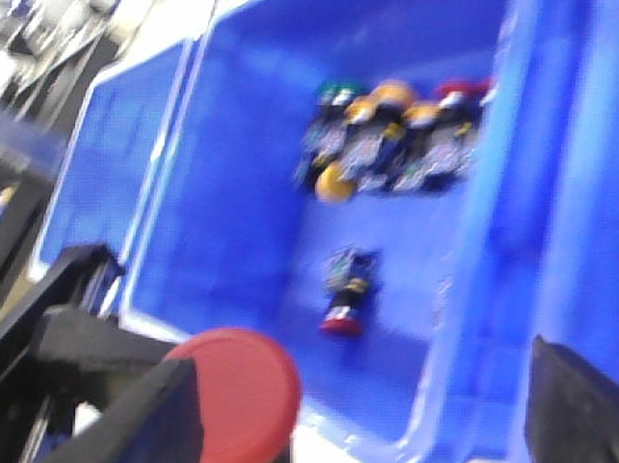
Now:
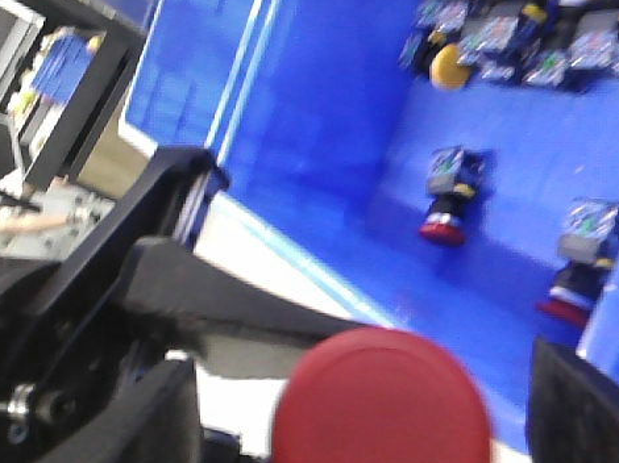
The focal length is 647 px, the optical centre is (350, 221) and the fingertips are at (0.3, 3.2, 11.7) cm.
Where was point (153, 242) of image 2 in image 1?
[59, 310]
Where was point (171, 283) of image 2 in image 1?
[74, 337]
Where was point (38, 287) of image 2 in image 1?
out of view
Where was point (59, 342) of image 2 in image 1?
out of view
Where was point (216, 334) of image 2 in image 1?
[112, 373]
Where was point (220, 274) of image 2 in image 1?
[113, 328]
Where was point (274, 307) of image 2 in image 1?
[157, 346]
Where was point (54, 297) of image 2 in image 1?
out of view
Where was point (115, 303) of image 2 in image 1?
[29, 356]
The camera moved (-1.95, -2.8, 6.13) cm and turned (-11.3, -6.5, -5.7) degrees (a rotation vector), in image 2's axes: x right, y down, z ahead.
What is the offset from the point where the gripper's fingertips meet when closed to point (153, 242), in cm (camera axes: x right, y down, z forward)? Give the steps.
In image 1: (59, 310)
Lens distortion: small
With the camera's turn undone = (59, 310) rotated by (11.3, 6.5, 5.7) degrees = (143, 156)
Parallax in y = 156 - 242 = -86 px
Pixels from centre = 156 - 221 = -65 px
Depth = (focal length * move down - pixels from centre * move ahead) / parallax = (647 * (-2.8) - (-65) * 6.13) / (-86) = (-1811.6 - (-398.45)) / (-86) = -1413.15 / (-86) = 16.4 cm
Right of the camera = (x - centre x) * depth / focal length = (153 - 350) * 16.4 / 647 = -5.0 cm
Down from the camera = (y - centre y) * depth / focal length = (242 - 221) * 16.4 / 647 = 0.5 cm
Offset = (right, down, depth) - fingertips = (-5.0, 0.5, 16.4) - (0.3, 3.2, 11.7) = (-5.3, -2.7, 4.7) cm
Between the fingers? no
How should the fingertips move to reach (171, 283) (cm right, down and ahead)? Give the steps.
In image 1: (74, 337)
Lens distortion: small
With the camera's turn undone = (74, 337) rotated by (11.3, 6.5, 5.7) degrees = (156, 183)
Parallax in y = 183 - 283 = -100 px
Pixels from centre = 183 - 221 = -38 px
Depth = (focal length * move down - pixels from centre * move ahead) / parallax = (647 * (-2.8) - (-38) * 6.13) / (-100) = (-1811.6 - (-232.94)) / (-100) = -1578.66 / (-100) = 15.8 cm
Right of the camera = (x - centre x) * depth / focal length = (171 - 350) * 15.8 / 647 = -4.4 cm
Down from the camera = (y - centre y) * depth / focal length = (283 - 221) * 15.8 / 647 = 1.5 cm
Offset = (right, down, depth) - fingertips = (-4.4, 1.5, 15.8) - (0.3, 3.2, 11.7) = (-4.7, -1.7, 4.1) cm
Between the fingers? no
